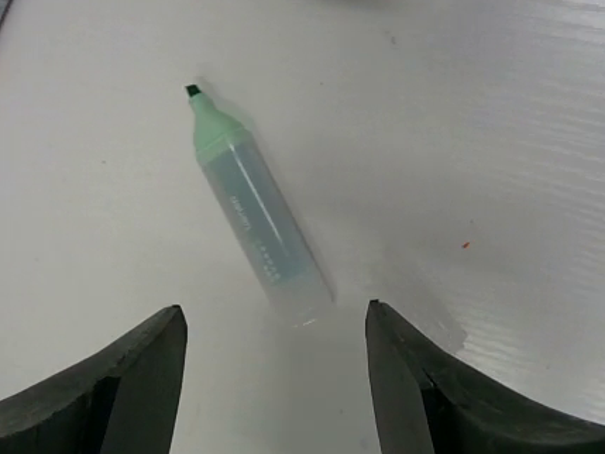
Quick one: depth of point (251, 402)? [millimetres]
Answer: 246 millimetres.
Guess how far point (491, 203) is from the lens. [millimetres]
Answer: 189 millimetres.
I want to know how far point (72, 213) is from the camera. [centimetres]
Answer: 26.8 centimetres.
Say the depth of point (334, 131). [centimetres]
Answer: 20.7 centimetres.
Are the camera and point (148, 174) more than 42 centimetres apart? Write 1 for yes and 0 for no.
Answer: 0
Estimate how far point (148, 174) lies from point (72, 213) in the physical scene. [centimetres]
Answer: 5.2 centimetres.
